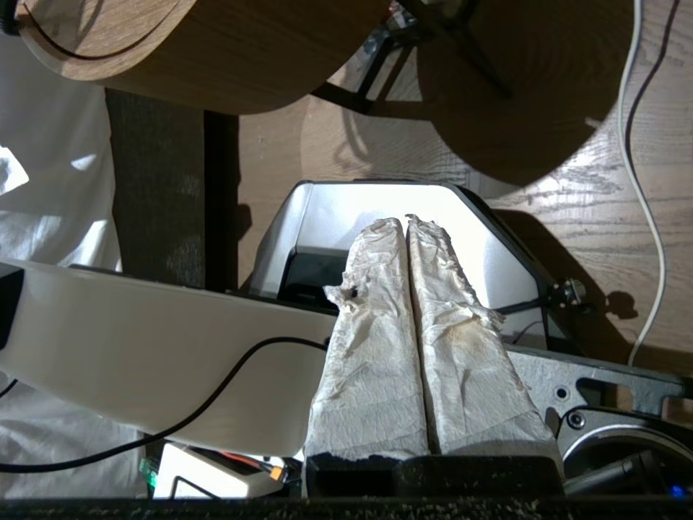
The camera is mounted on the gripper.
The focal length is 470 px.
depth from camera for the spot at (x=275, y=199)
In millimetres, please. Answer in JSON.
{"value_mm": 1040}
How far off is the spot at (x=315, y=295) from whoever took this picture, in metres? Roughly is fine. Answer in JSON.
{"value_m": 0.67}
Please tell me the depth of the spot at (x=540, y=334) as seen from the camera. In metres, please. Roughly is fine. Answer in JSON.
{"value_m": 0.53}
